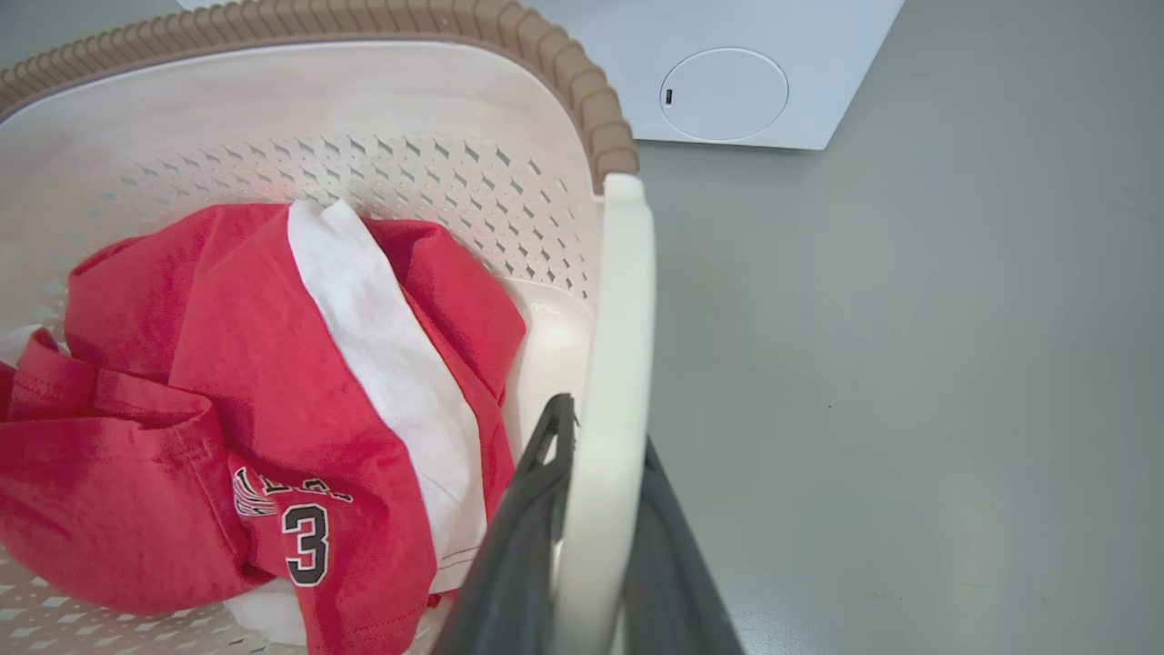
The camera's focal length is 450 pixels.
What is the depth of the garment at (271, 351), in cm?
17.8
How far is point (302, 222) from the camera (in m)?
0.167
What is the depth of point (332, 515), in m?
0.164
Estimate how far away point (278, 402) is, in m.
0.170
